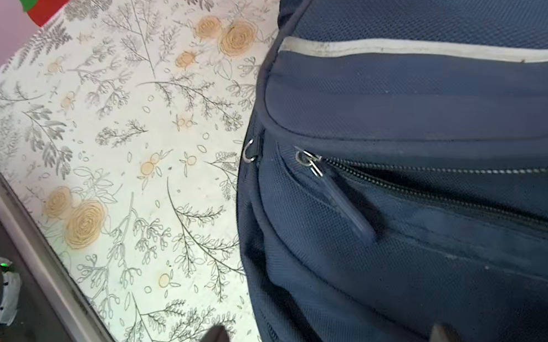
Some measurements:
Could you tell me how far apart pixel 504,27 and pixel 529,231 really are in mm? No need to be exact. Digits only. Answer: 84
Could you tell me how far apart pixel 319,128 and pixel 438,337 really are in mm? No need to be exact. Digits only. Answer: 78
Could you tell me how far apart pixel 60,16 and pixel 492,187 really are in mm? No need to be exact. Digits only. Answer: 509
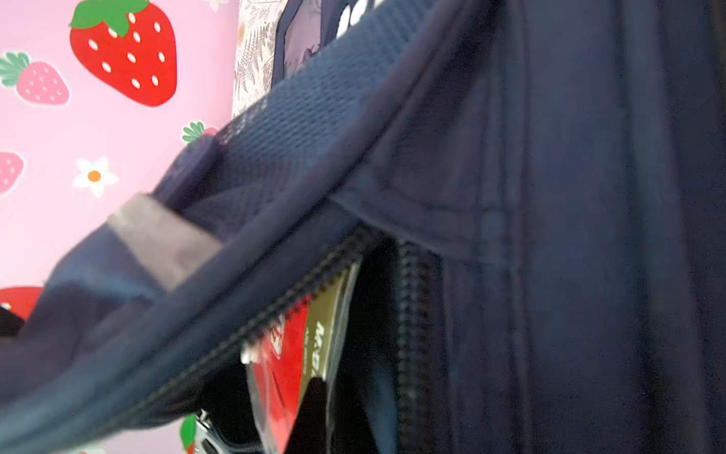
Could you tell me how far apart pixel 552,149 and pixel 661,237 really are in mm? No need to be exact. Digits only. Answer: 21
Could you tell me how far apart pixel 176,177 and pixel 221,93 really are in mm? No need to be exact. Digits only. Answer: 664
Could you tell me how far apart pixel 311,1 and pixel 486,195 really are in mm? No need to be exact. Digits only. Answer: 254
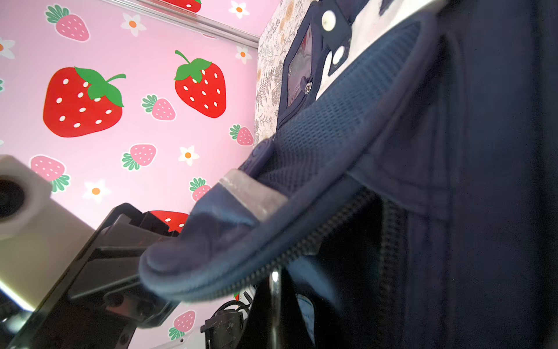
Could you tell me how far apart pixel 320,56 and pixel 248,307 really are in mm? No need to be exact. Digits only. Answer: 520
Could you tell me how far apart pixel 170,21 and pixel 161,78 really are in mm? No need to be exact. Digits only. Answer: 175
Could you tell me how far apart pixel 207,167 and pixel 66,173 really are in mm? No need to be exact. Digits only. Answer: 360
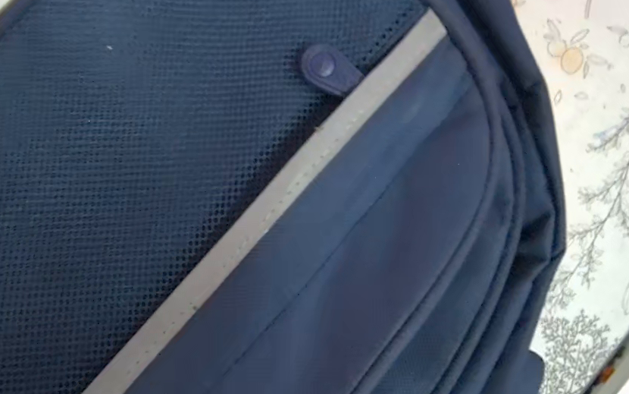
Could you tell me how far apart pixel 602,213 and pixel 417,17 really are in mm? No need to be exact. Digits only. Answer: 169
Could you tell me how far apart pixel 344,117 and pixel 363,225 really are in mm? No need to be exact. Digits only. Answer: 32
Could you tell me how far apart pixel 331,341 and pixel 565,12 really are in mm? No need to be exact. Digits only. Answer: 218
